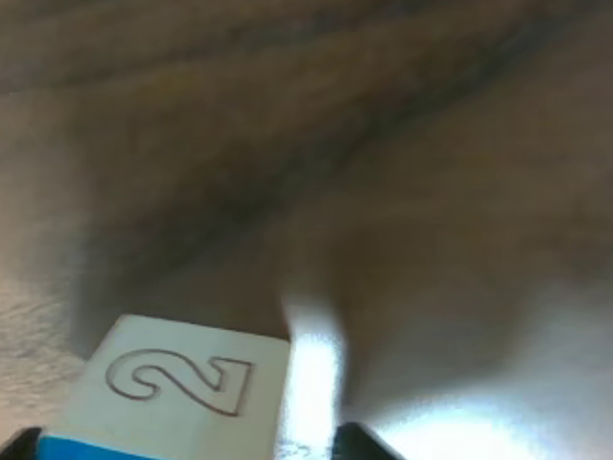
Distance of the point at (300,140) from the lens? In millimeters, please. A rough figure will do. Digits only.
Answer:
86
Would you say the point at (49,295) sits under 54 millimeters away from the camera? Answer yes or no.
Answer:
no
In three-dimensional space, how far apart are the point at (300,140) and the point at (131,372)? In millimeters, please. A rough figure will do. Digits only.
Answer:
41
